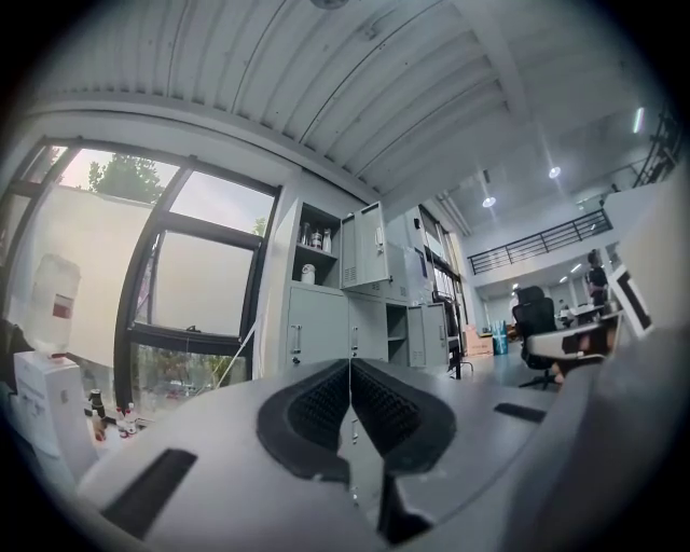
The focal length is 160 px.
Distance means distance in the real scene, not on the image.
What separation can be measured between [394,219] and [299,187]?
1.32 m

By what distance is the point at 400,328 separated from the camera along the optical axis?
115.7 centimetres

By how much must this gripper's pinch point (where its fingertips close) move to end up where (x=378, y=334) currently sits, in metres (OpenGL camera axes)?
(0.166, -0.265, -0.748)

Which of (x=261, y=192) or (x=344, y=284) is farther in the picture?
(x=261, y=192)

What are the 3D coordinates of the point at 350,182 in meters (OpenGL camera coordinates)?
(0.041, 1.065, -1.678)

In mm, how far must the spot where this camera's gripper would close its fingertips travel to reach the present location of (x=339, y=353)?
634

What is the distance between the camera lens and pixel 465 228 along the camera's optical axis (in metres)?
5.47

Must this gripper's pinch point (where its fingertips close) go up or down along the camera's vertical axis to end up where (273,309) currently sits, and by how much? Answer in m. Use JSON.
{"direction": "down", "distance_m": 0.092}

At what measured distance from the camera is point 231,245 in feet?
3.88

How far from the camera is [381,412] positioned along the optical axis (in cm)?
7.2

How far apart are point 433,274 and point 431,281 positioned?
0.33m

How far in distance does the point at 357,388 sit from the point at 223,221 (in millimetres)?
1628

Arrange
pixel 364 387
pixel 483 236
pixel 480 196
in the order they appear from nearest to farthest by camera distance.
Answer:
pixel 364 387 → pixel 480 196 → pixel 483 236

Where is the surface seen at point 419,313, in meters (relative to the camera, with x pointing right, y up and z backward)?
(0.504, -0.251, -1.059)

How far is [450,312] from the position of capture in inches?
95.05

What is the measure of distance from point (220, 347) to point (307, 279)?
82.7 centimetres

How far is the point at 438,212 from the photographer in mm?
4860

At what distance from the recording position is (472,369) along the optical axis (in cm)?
240.5

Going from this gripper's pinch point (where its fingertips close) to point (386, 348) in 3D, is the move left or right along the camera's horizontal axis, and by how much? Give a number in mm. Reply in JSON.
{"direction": "right", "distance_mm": 216}

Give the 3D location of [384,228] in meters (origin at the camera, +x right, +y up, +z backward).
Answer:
(0.173, 0.229, -0.728)

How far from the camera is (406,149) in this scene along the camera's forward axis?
138.7 cm

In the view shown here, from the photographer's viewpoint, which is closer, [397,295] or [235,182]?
[397,295]

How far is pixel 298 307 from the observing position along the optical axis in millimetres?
619

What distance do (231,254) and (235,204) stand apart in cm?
50.9

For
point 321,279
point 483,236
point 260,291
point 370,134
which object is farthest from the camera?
point 483,236

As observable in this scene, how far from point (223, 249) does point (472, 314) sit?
6418mm

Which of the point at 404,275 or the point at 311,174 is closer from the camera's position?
the point at 404,275
